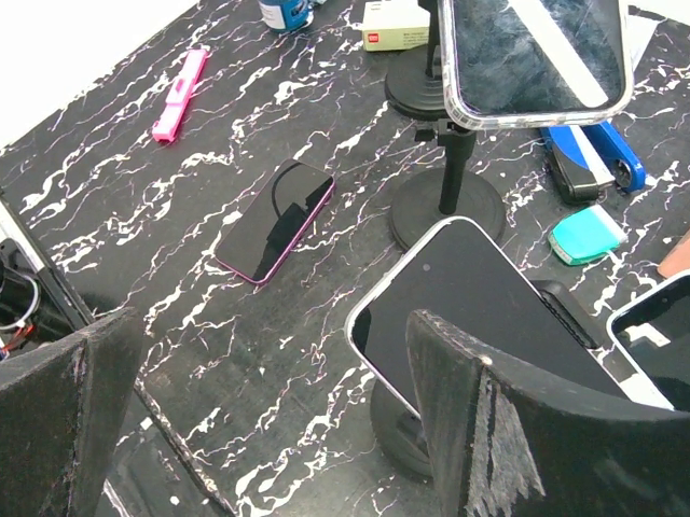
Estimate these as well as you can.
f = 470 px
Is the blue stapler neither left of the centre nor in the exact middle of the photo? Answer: Yes
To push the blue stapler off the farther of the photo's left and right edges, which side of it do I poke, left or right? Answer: Right
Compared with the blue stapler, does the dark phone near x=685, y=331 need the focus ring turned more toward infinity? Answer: No
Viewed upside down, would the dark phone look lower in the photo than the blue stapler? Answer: No
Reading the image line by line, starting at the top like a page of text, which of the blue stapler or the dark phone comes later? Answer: The dark phone
